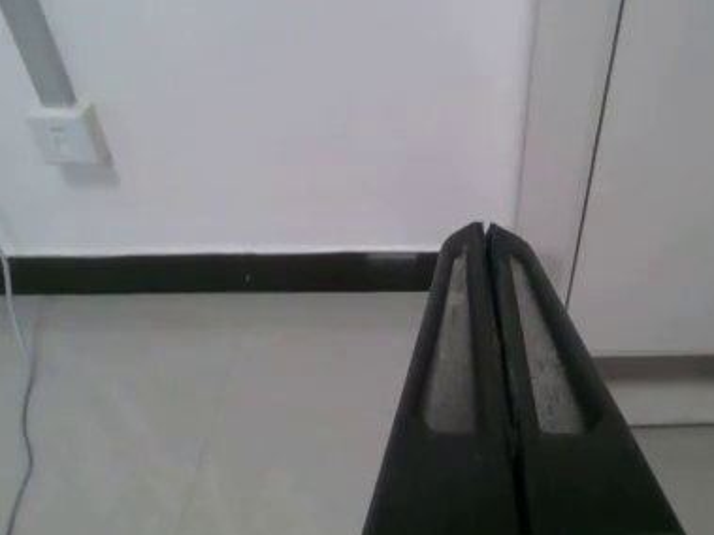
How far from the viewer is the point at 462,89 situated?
67.0cm

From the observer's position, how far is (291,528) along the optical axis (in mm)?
622

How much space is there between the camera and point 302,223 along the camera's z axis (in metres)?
0.789

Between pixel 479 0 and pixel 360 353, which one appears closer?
pixel 479 0

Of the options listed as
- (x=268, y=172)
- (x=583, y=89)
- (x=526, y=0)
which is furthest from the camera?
(x=268, y=172)

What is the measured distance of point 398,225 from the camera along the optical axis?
781 millimetres

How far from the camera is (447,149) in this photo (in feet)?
2.346

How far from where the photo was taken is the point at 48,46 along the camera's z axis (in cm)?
67.2

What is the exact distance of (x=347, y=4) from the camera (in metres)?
0.630

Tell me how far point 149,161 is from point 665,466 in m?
0.679

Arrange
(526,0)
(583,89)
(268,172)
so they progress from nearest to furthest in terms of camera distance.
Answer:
(583,89)
(526,0)
(268,172)

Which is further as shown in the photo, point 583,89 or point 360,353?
point 360,353

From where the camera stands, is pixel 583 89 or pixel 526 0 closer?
pixel 583 89

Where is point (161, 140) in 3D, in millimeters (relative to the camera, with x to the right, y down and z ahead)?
(-221, -145, 734)

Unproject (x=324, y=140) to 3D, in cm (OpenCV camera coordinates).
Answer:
(-3.5, -14.7, 71.9)

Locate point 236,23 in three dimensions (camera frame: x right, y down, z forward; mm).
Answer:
(-122, -251, 651)

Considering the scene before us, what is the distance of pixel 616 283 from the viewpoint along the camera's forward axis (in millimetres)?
519

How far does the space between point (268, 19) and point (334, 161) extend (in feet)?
0.556

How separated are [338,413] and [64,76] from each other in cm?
47.0

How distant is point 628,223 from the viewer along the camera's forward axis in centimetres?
47.8

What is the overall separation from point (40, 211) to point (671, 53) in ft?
2.393

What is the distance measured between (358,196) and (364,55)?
17.3 cm

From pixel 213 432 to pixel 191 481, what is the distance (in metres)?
0.059
